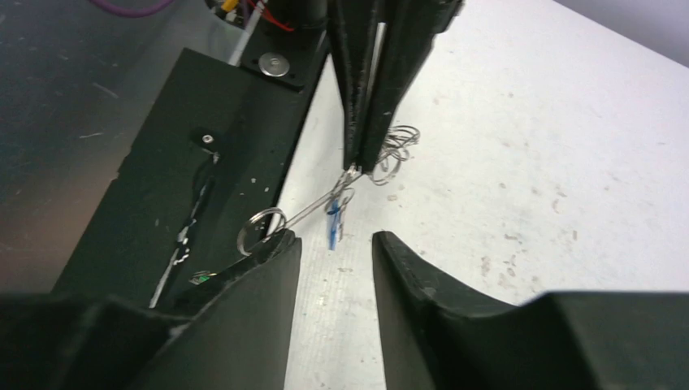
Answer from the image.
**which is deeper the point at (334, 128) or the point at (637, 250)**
point at (637, 250)

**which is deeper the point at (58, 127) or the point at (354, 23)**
point at (58, 127)

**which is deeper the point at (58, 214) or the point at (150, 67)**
point at (150, 67)

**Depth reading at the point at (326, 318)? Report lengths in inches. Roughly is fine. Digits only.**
12

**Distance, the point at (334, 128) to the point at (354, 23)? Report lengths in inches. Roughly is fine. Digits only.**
10

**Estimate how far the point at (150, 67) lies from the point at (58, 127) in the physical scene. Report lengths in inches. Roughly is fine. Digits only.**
4

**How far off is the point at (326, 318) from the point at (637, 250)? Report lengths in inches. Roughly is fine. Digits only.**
16

